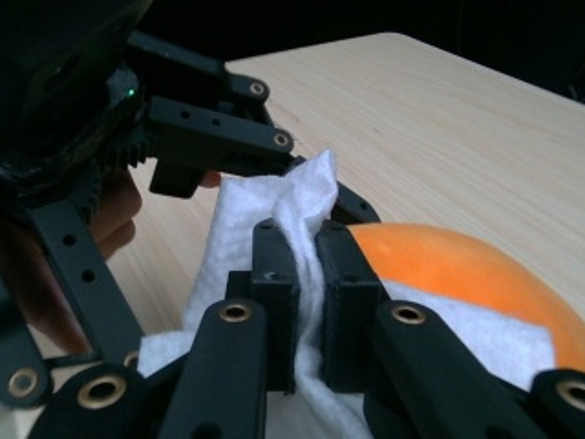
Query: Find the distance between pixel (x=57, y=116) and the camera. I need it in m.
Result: 0.10 meters.
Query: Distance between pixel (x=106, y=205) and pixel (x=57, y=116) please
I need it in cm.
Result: 5 centimeters.
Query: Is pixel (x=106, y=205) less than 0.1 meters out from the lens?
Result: No.
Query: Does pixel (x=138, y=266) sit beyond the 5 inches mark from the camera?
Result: Yes.
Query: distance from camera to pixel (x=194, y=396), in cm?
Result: 5 centimeters.
